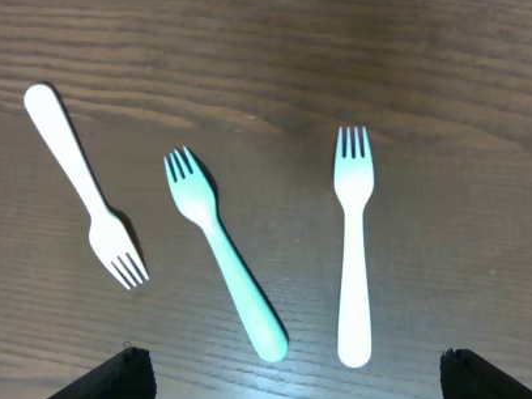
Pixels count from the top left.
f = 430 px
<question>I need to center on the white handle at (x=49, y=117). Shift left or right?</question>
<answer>left</answer>
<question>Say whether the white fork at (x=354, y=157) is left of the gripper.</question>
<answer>no</answer>
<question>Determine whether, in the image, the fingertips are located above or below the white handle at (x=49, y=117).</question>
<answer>below</answer>
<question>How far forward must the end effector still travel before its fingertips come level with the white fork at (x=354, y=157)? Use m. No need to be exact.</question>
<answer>about 0.20 meters</answer>
